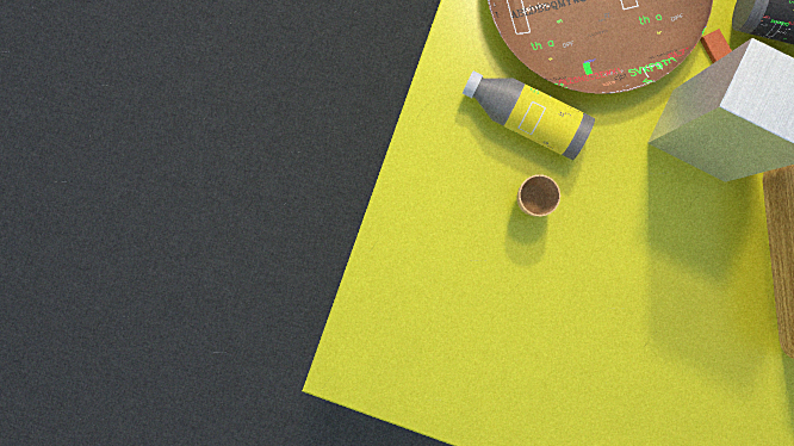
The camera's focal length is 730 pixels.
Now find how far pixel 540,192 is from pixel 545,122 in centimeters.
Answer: approximately 9.2 cm
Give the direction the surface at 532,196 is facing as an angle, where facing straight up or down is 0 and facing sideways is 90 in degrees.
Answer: approximately 0°
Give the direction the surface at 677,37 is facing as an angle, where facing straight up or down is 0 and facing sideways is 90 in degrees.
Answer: approximately 32°
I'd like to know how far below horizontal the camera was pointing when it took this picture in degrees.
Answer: approximately 87°
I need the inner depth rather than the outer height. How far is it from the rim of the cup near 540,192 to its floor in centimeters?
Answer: approximately 4.9 cm
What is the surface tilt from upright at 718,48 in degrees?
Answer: approximately 89°
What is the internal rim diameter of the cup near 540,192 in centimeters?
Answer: approximately 4.4 cm
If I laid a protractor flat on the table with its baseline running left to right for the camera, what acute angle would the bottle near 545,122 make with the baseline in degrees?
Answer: approximately 27°
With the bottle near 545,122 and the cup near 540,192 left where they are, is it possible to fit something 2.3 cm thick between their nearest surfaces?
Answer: yes
